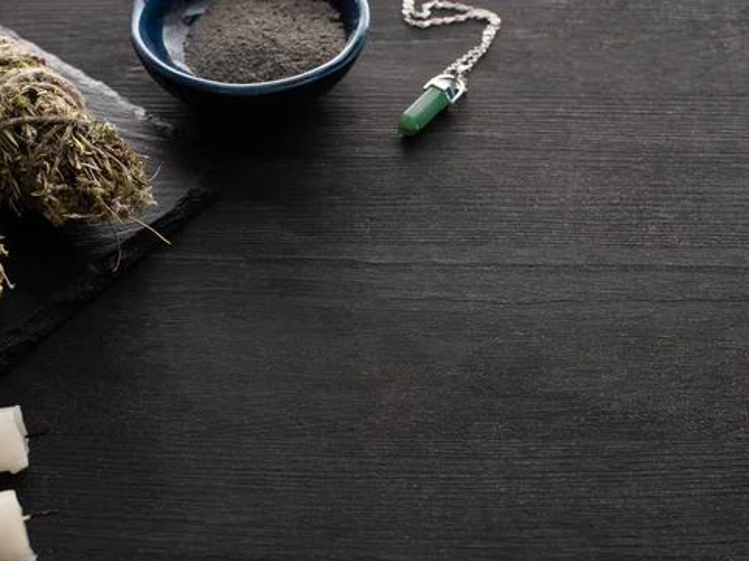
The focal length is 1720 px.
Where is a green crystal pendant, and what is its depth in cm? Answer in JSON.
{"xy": [431, 104], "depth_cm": 76.3}
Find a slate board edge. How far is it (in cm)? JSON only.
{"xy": [59, 310], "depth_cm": 69.3}
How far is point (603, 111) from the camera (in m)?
0.772
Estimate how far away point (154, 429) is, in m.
0.659
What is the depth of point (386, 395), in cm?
66.6
